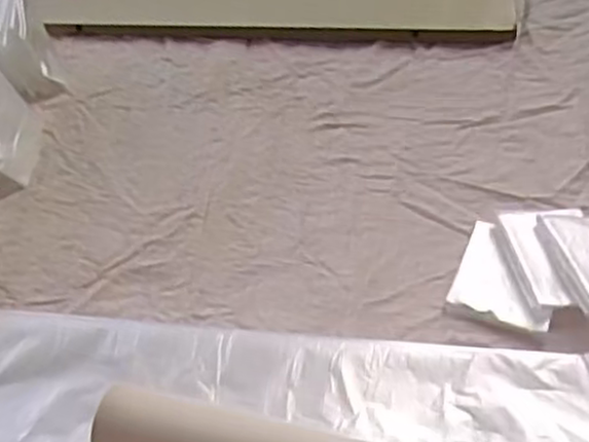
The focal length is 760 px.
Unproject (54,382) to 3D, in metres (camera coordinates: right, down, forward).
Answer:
(-0.140, 0.095, 0.449)

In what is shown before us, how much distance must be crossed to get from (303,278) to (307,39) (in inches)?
11.34

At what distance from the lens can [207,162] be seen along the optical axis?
0.586m

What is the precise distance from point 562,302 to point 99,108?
0.404m

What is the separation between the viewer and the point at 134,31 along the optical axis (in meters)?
0.726

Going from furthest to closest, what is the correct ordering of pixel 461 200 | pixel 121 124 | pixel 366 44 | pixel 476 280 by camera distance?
pixel 366 44
pixel 121 124
pixel 461 200
pixel 476 280

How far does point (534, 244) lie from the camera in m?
0.485

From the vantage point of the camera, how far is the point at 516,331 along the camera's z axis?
17.93 inches

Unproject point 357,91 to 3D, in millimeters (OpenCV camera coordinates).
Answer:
(53, -110, 638)

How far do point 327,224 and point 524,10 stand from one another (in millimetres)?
326

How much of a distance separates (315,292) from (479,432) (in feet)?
0.451

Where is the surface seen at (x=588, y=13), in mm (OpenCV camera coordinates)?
(273, -192, 690)

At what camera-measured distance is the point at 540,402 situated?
16.45 inches

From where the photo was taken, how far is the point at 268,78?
0.659 m

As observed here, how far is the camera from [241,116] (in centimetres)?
62.5

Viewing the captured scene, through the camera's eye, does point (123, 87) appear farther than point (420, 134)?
Yes

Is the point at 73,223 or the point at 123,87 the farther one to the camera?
the point at 123,87

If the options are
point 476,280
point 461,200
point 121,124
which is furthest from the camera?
point 121,124

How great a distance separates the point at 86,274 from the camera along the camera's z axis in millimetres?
512

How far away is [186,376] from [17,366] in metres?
0.104

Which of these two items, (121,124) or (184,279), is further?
(121,124)

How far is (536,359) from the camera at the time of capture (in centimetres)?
43.3

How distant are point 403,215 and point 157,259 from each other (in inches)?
6.83
